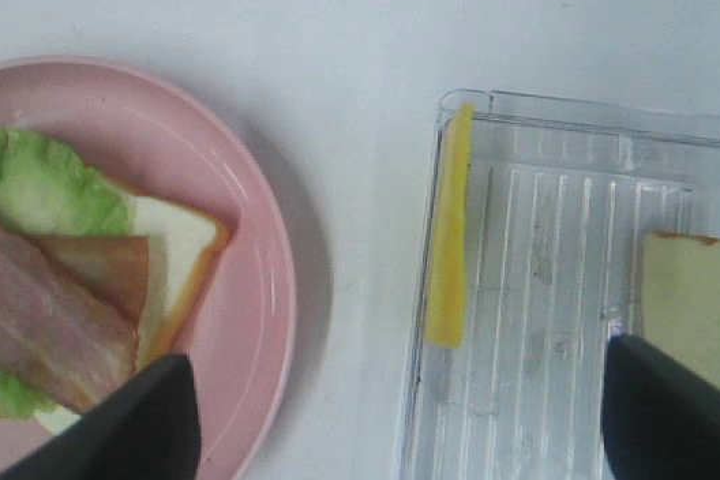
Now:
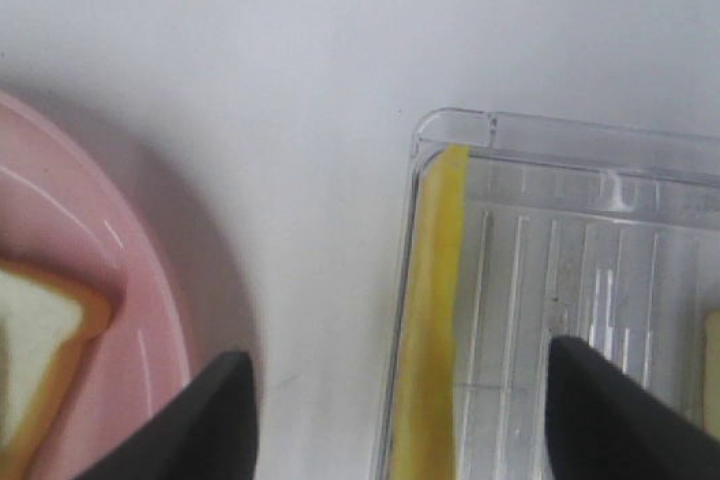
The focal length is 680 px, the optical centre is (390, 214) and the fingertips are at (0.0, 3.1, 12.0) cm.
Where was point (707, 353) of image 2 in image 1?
[643, 261]
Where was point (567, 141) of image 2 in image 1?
[542, 108]
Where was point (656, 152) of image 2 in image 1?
[611, 115]
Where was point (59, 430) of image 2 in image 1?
[195, 312]
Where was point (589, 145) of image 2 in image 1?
[562, 111]
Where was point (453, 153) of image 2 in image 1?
[464, 109]
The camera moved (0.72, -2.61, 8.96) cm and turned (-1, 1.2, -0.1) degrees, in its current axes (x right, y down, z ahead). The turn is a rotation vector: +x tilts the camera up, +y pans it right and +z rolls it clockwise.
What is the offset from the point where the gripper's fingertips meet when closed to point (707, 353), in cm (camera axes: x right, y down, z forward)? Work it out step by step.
Match in image 1: (643, 261)
Lens distortion: small
Without the rotation = (643, 261) rotated by (1, -1.2, 0.1) degrees = (627, 249)
Parallax in y = 249 - 353 = -104 px
Pixels from centre = 249 - 214 = 35 px
Depth = (focal length * move down - pixels from centre * move ahead) / parallax = (680 * (-2.61) - 35 * 8.96) / (-104) = (-1774.8 - 313.6) / (-104) = -2088.4 / (-104) = 20.1 cm
Right of the camera = (x - centre x) * depth / focal length = (707 - 390) * 20.1 / 680 = 9.4 cm
Down from the camera = (y - centre y) * depth / focal length = (353 - 214) * 20.1 / 680 = 4.1 cm
Offset = (right, down, depth) - fingertips = (9.4, 4.1, 20.1) - (0.0, 3.1, 12.0) = (9.4, 1.0, 8.1) cm
Between the fingers? no
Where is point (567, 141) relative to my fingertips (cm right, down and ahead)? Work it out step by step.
Match in image 1: (542, 108)
Lens distortion: small
Without the rotation = (542, 108) rotated by (1, -1.2, 0.1) degrees = (528, 97)
Parallax in y = 97 - 141 = -44 px
Pixels from centre = 97 - 214 = -117 px
Depth = (focal length * move down - pixels from centre * move ahead) / parallax = (680 * (-2.61) - (-117) * 8.96) / (-44) = (-1774.8 - (-1048.32)) / (-44) = -726.48 / (-44) = 16.5 cm
Right of the camera = (x - centre x) * depth / focal length = (567 - 390) * 16.5 / 680 = 4.3 cm
Down from the camera = (y - centre y) * depth / focal length = (141 - 214) * 16.5 / 680 = -1.8 cm
Offset = (right, down, depth) - fingertips = (4.3, -1.8, 16.5) - (0.0, 3.1, 12.0) = (4.3, -4.9, 4.5) cm
Between the fingers? no
